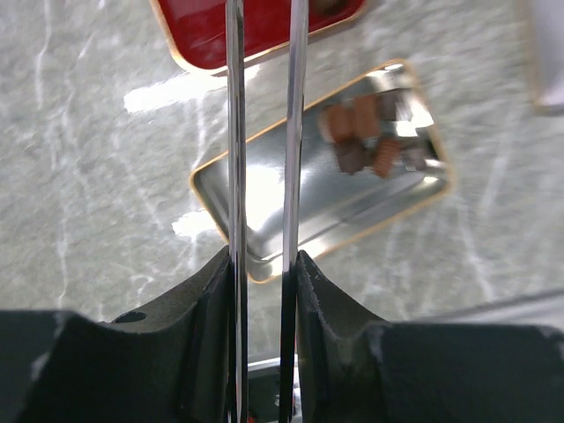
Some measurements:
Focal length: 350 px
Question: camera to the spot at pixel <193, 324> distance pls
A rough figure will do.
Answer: 7 centimetres

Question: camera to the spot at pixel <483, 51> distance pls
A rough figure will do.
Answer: 29 centimetres

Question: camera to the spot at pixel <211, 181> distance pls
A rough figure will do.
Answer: 32 centimetres

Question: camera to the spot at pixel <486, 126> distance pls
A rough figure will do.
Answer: 31 centimetres

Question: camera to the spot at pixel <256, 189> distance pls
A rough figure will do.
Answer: 33 centimetres

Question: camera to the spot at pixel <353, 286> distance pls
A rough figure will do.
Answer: 36 centimetres

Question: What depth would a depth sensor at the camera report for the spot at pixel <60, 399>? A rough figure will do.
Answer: 3 centimetres

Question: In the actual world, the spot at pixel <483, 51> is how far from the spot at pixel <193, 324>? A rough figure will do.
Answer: 34 centimetres

